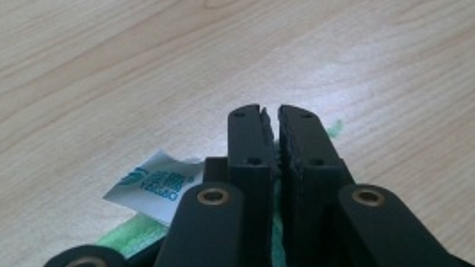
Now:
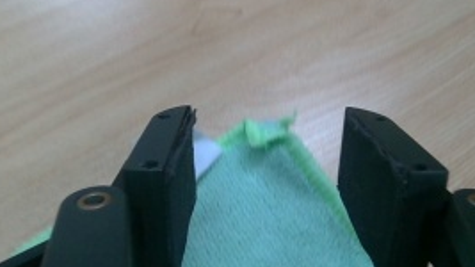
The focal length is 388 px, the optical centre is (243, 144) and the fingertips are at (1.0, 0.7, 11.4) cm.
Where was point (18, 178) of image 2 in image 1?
out of view
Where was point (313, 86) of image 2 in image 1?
[354, 77]
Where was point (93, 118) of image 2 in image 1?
[81, 119]
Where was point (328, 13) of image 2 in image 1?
out of view
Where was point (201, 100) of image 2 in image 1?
[216, 96]
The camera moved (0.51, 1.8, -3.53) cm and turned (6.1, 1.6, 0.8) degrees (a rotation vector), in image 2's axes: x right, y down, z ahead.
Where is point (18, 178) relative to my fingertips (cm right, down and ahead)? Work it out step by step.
Match in image 1: out of view, so can't triangulate
Depth: about 15.6 cm
Right of the camera = (x - centre x) * depth / focal length = (18 - 243) * 15.6 / 388 = -9.0 cm
Down from the camera = (y - centre y) * depth / focal length = (178 - 144) * 15.6 / 388 = 1.4 cm
From the fingertips = (right, down, depth) - fingertips = (-9.0, 1.4, 15.6) - (1.0, 0.7, 11.4) = (-10.0, 0.7, 4.2) cm
Between the fingers? no
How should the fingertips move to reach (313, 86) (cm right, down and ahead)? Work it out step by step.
Match in image 1: (354, 77)
Lens distortion: small
Corrected for the turn = (354, 77) rotated by (-6.1, -1.6, -0.8) degrees = (340, 118)
Disparity in y = 118 - 86 = 32 px
Pixels from centre = 118 - 144 = -26 px
Depth = (focal length * move down - pixels from centre * move ahead) / disparity = (388 * 1.8 - (-26) * (-3.53)) / 32 = (698.4 - 91.78) / 32 = 606.62 / 32 = 19.0 cm
Right of the camera = (x - centre x) * depth / focal length = (313 - 243) * 19.0 / 388 = 3.4 cm
Down from the camera = (y - centre y) * depth / focal length = (86 - 144) * 19.0 / 388 = -2.8 cm
From the fingertips = (right, down, depth) - fingertips = (3.4, -2.8, 19.0) - (1.0, 0.7, 11.4) = (2.4, -3.5, 7.6) cm
Between the fingers? no
